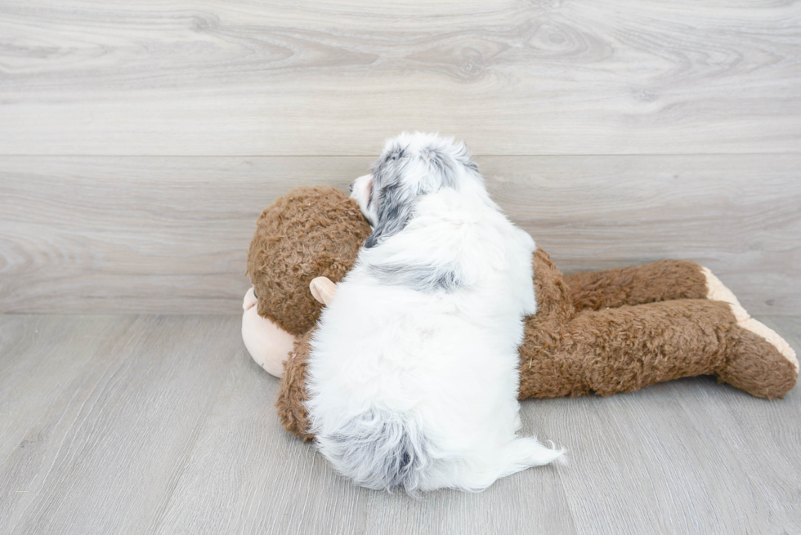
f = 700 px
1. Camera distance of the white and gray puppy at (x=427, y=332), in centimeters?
The white and gray puppy at (x=427, y=332) sits 52.2 cm from the camera.
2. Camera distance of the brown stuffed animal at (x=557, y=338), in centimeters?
The brown stuffed animal at (x=557, y=338) sits 60.7 cm from the camera.
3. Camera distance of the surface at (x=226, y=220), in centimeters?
The surface at (x=226, y=220) sits 72.9 cm from the camera.
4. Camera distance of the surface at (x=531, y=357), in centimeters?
The surface at (x=531, y=357) sits 60.7 cm from the camera.
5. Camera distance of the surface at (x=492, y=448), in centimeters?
The surface at (x=492, y=448) sits 53.1 cm from the camera.
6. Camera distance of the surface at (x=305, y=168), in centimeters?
The surface at (x=305, y=168) sits 70.2 cm from the camera.
